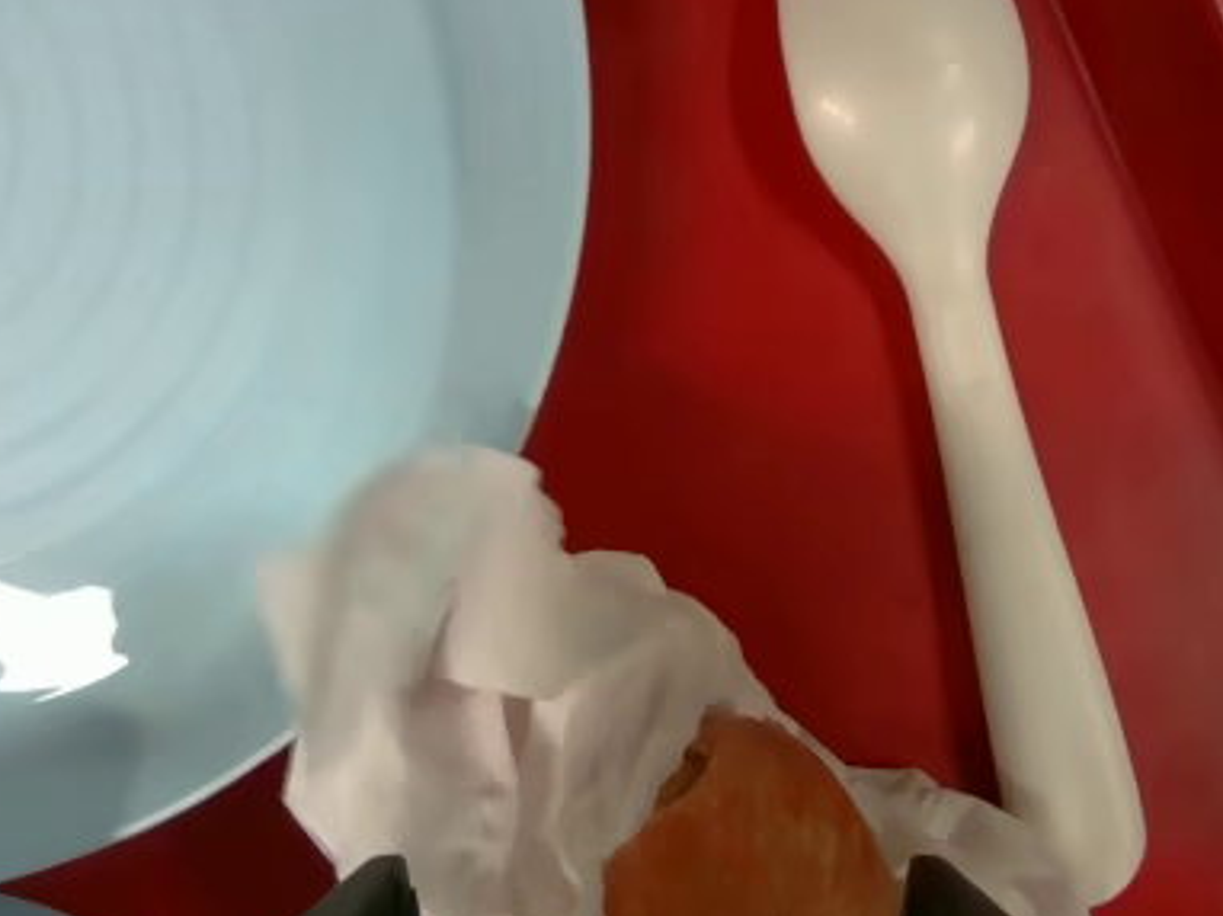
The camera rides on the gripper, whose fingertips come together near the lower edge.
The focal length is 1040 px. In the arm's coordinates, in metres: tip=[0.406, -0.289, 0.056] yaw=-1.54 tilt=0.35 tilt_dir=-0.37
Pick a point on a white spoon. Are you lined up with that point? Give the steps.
White spoon: at (898, 27)
Going straight down, the gripper lands at: (628, 804)
Error right in the image ≈ 0.038 m
Error up in the image ≈ 0.096 m
Image right, in the arm's axes = (cos(yaw), sin(yaw)) = (cos(-1.54), sin(-1.54)) = (0.031, -1.000)
Image up, in the arm's axes = (-sin(yaw), cos(yaw)) = (1.000, 0.031)
Move = error right × image right + error up × image up = 0.038 × (0.031, -1.000) + 0.096 × (1.000, 0.031) = (0.097, -0.035) m
New position = tip + move = (0.406, -0.289) + (0.097, -0.035) = (0.503, -0.324) m
Distance to move = √(0.097² + (-0.035)²) = 0.103 m
Lined up (within 0.02 m)? 0.103 ≥ 0.02, so no
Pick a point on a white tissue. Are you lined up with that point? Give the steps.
White tissue: at (507, 670)
Going straight down, the gripper lands at: (628, 804)
Error right in the image ≈ -0.013 m
Error up in the image ≈ 0.017 m
Image right, in the arm's axes = (cos(yaw), sin(yaw)) = (cos(-1.54), sin(-1.54)) = (0.031, -1.000)
Image up, in the arm's axes = (-sin(yaw), cos(yaw)) = (1.000, 0.031)
Move = error right × image right + error up × image up = -0.013 × (0.031, -1.000) + 0.017 × (1.000, 0.031) = (0.017, 0.014) m
New position = tip + move = (0.406, -0.289) + (0.017, 0.014) = (0.423, -0.275) m
Distance to move = √(0.017² + 0.014²) = 0.022 m
Lined up (within 0.02 m)? 0.022 ≥ 0.02, so no
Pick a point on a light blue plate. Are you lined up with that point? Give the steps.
Light blue plate: at (113, 222)
Going straight down, the gripper lands at: (628, 804)
Error right in the image ≈ -0.063 m
Error up in the image ≈ 0.069 m
Image right, in the arm's axes = (cos(yaw), sin(yaw)) = (cos(-1.54), sin(-1.54)) = (0.031, -1.000)
Image up, in the arm's axes = (-sin(yaw), cos(yaw)) = (1.000, 0.031)
Move = error right × image right + error up × image up = -0.063 × (0.031, -1.000) + 0.069 × (1.000, 0.031) = (0.067, 0.065) m
New position = tip + move = (0.406, -0.289) + (0.067, 0.065) = (0.473, -0.224) m
Distance to move = √(0.067² + 0.065²) = 0.093 m
Lined up (within 0.02 m)? 0.093 ≥ 0.02, so no
